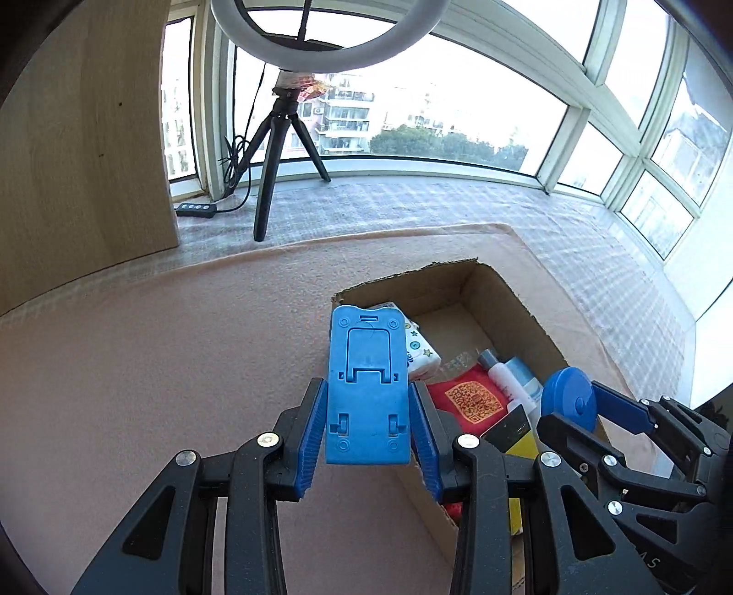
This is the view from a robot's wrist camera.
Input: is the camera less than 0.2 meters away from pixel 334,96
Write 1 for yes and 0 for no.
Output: 0
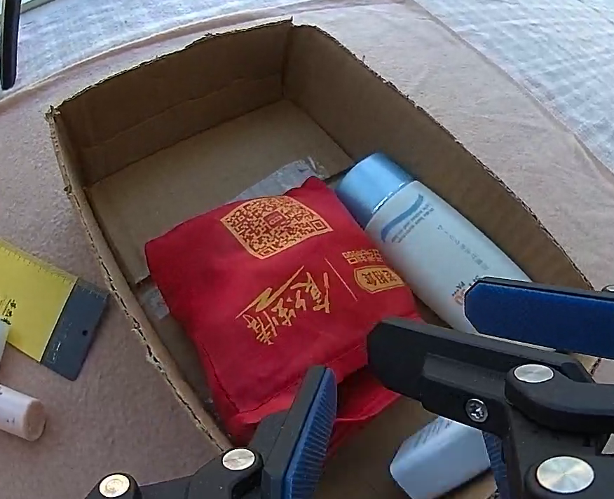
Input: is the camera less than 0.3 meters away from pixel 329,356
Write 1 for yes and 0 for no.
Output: 1
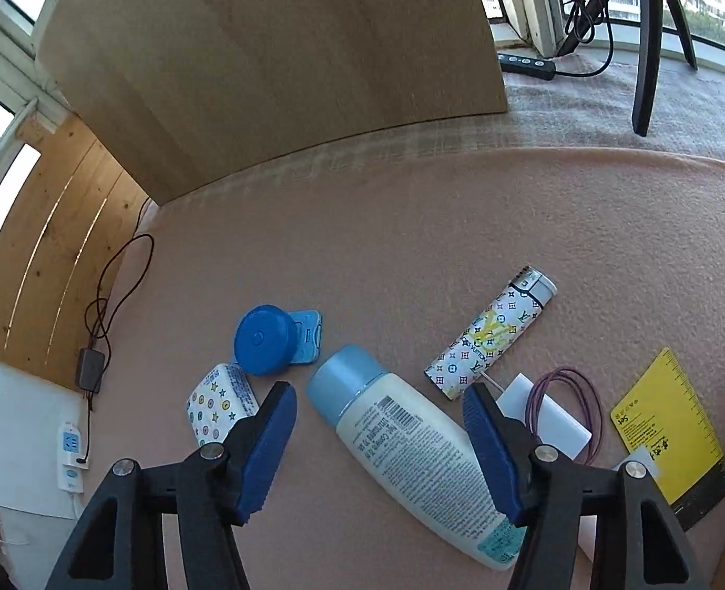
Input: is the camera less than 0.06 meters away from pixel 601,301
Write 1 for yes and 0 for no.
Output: 0
